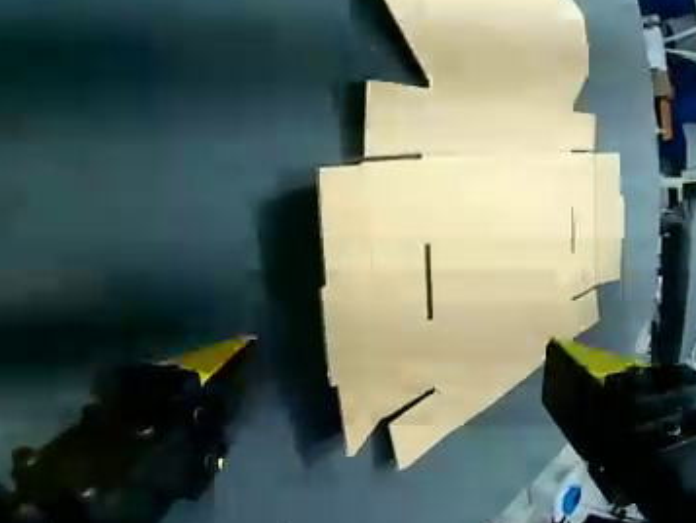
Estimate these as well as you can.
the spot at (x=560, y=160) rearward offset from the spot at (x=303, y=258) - 12.5 centimeters
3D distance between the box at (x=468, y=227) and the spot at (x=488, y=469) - 21.3 centimeters
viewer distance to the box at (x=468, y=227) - 24.0 centimeters
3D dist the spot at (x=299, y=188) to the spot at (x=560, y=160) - 24.3 centimeters
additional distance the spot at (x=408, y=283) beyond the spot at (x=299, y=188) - 4.1 centimeters
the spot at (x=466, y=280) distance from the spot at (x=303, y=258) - 11.4 centimeters
